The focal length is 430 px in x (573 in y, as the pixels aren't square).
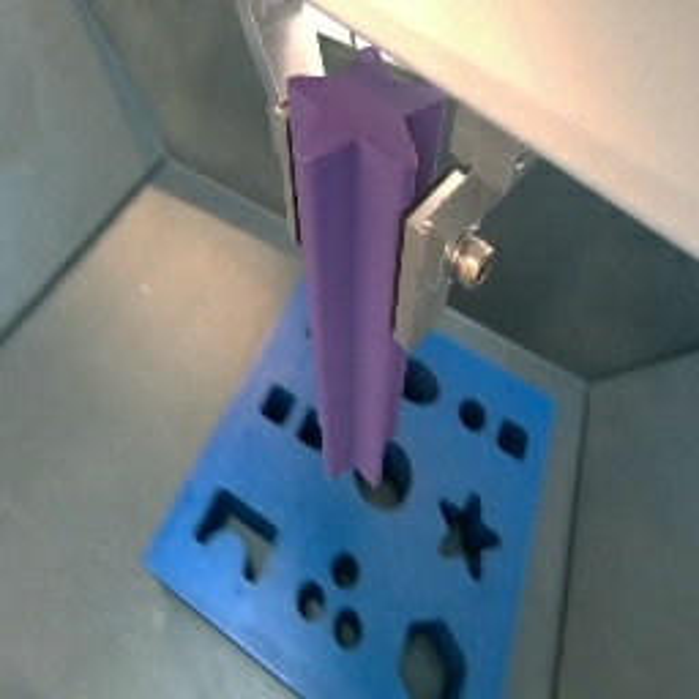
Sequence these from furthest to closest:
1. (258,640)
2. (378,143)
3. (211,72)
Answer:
(211,72), (258,640), (378,143)

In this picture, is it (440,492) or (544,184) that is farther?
(544,184)

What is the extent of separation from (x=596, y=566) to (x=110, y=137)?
0.563 m

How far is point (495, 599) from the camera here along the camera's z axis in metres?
0.279

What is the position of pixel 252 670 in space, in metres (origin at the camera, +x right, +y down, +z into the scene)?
(-0.062, 0.169, 0.296)

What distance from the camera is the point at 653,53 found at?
0.062m

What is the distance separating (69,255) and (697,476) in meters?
0.571

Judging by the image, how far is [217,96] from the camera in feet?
1.441

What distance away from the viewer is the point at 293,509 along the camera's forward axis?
29.5 centimetres

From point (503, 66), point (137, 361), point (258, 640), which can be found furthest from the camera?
point (137, 361)

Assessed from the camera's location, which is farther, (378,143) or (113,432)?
(113,432)

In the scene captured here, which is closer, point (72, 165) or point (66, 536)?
point (66, 536)

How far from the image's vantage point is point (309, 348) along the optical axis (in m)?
0.351

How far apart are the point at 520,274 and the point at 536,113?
343 millimetres

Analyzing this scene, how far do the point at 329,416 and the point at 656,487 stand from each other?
0.287m

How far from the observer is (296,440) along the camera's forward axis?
31.6 centimetres

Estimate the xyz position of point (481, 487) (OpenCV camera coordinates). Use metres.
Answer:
(0.103, 0.076, 0.311)

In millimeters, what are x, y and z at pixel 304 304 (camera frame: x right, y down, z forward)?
(-32, -29, 370)

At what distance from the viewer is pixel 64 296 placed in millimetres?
419

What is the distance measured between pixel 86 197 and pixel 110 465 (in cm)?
23.2

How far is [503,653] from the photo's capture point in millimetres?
266

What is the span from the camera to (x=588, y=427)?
387 mm

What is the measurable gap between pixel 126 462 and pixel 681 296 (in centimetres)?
46.2
